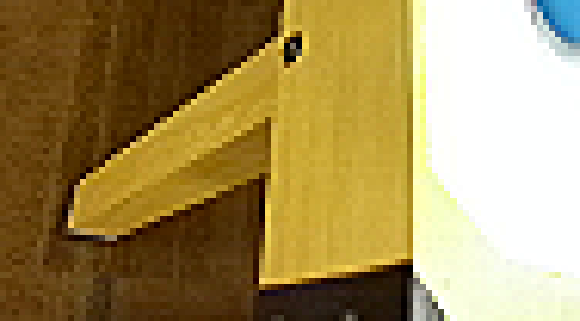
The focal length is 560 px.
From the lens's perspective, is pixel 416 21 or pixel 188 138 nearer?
pixel 416 21

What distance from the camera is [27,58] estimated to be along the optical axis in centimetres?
97.0

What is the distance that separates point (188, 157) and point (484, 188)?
317 millimetres

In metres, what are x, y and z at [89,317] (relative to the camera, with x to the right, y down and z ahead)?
(-0.311, 0.244, 0.923)

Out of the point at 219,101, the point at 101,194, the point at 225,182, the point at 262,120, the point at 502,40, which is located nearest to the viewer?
the point at 502,40

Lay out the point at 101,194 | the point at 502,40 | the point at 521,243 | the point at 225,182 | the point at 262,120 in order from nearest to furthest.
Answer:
the point at 521,243 < the point at 502,40 < the point at 262,120 < the point at 225,182 < the point at 101,194

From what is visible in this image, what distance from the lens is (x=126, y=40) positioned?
1071 millimetres

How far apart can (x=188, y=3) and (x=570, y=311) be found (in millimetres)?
1002

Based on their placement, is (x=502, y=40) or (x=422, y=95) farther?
(x=502, y=40)

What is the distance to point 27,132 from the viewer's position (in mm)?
940

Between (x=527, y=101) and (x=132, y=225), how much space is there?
1.997ft

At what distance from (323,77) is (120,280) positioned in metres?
0.711

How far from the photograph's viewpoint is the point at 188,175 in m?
0.597

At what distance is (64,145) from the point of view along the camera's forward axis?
96.6 cm

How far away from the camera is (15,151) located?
92.4 centimetres

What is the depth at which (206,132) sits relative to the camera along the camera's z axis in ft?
1.765

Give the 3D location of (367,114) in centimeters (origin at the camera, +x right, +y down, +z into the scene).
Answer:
(4.4, -2.7, 31.7)

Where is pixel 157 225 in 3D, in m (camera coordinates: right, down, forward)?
(-0.231, 0.112, 1.014)

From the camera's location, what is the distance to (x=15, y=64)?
95.6 cm

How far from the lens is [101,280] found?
3.100ft

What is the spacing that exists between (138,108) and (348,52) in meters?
0.770

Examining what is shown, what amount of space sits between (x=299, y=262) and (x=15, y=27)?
83.7 cm

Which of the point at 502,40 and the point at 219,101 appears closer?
the point at 502,40
